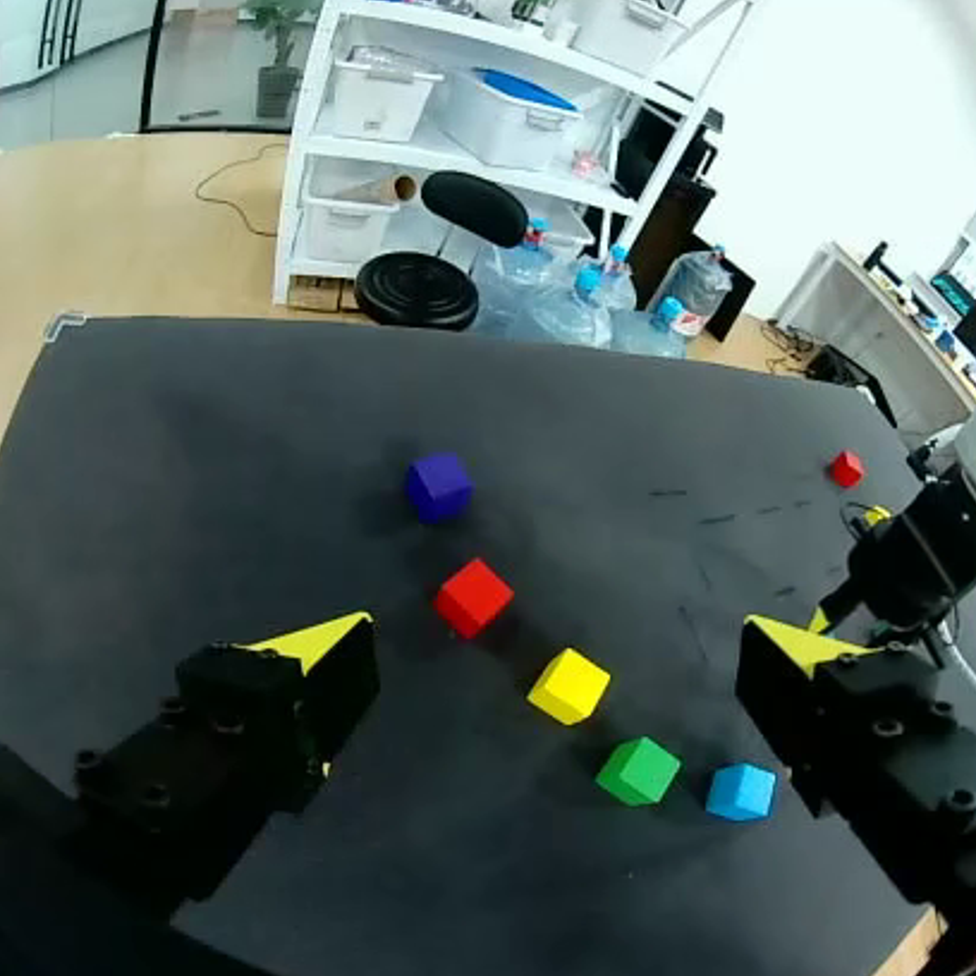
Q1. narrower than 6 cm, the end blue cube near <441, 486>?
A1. Yes.

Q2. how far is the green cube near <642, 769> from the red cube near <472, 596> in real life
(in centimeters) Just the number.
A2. 13.4

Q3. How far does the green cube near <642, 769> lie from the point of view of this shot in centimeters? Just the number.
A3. 22.6

